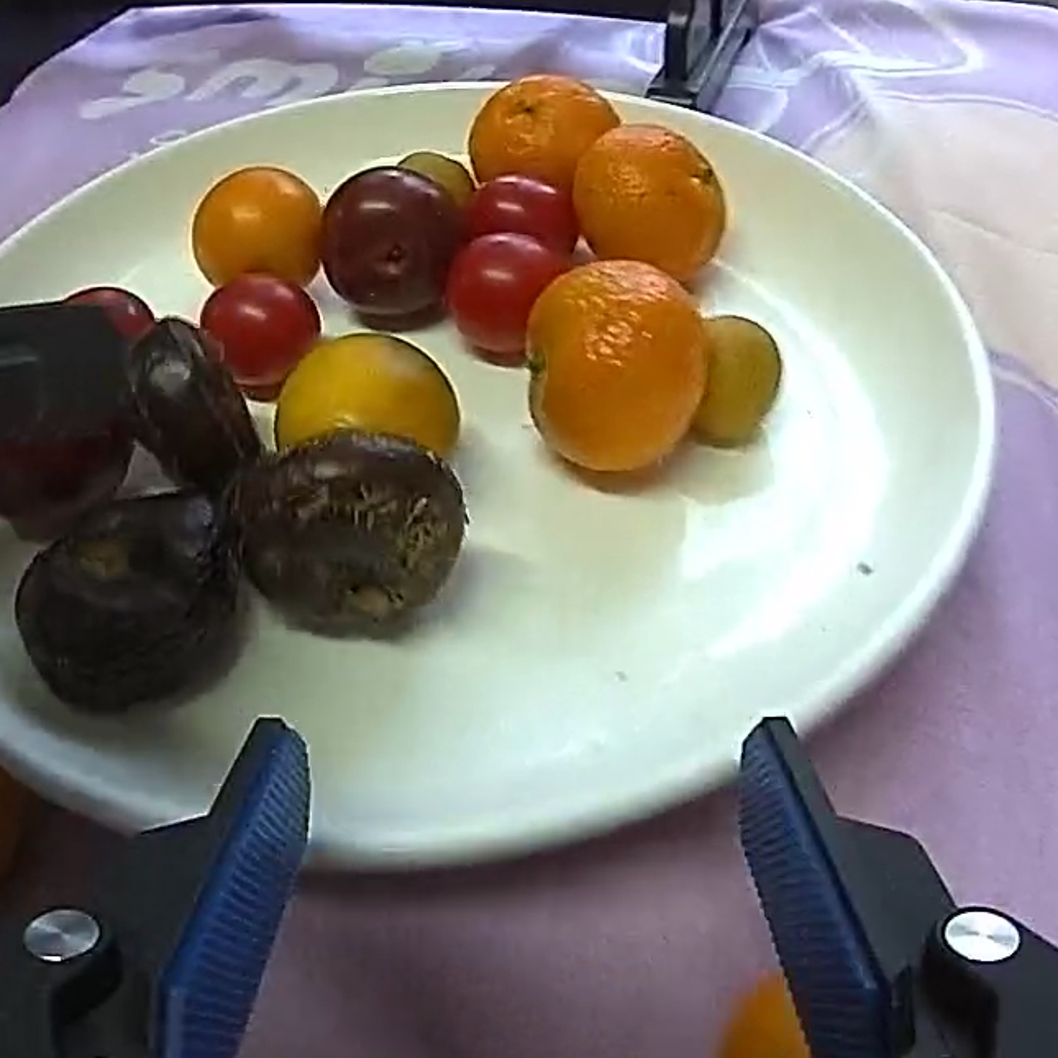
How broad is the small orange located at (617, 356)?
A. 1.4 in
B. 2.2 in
A
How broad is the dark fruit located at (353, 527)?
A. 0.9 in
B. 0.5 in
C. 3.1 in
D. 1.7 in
D
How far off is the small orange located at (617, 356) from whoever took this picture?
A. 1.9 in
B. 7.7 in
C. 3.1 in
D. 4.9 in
B
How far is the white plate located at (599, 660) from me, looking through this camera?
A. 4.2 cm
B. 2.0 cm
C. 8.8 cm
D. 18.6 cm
D
